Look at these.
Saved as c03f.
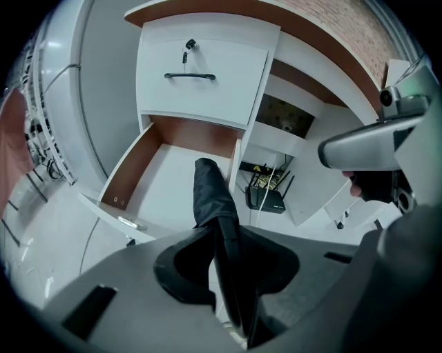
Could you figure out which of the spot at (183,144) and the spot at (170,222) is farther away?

spot at (183,144)

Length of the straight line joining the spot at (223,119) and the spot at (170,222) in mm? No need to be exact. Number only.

302

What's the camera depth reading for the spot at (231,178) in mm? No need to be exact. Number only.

229

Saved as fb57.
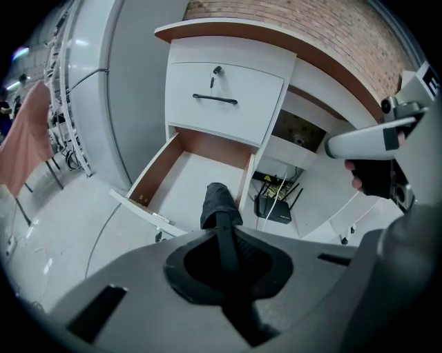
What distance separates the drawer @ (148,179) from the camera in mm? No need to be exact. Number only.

283

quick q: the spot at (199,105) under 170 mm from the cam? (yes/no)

no

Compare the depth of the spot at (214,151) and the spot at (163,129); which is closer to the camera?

spot at (214,151)

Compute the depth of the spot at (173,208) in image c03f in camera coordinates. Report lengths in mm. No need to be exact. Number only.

277

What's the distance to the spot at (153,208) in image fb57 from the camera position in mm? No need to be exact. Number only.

312

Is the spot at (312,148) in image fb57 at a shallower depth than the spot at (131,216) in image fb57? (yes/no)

no

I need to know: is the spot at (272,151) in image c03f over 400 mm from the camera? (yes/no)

yes

